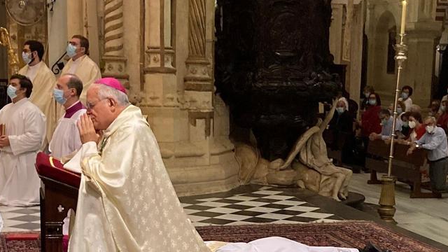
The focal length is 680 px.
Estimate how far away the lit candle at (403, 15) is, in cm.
663.7
